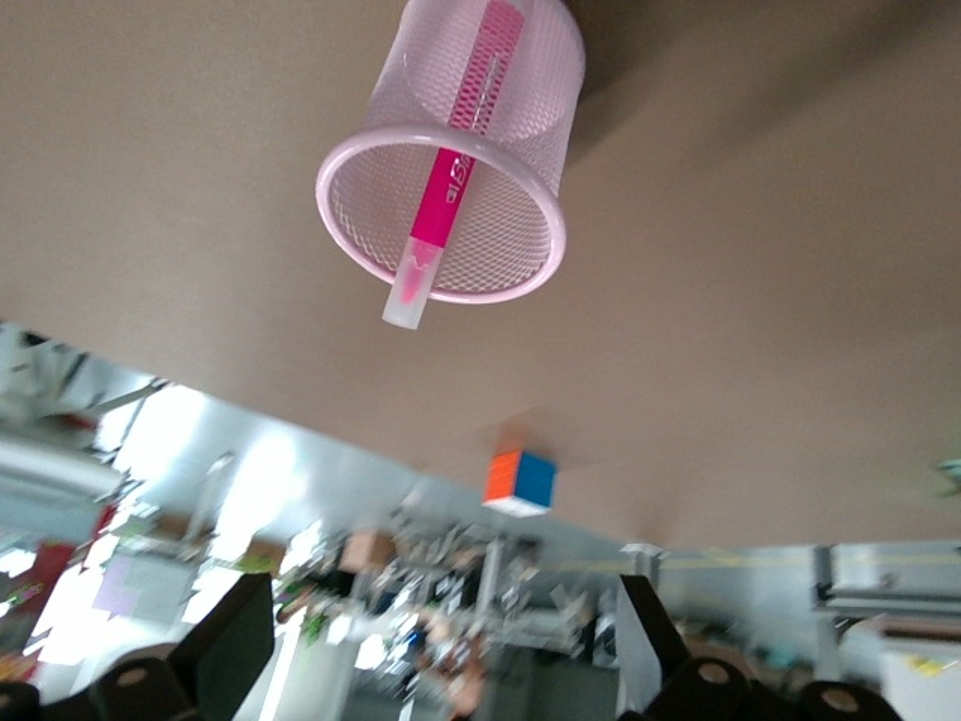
gripper move toward the pink cup seen at column 526, row 90 (millimeters; use signs: + is left and up and forward): [-23, 148, 33]
fingertips to the pink marker seen at column 449, row 202 along approach axis (millimeters): 67
Wrist camera up/down from the tool axis toward the pink marker seen at column 449, row 202: up
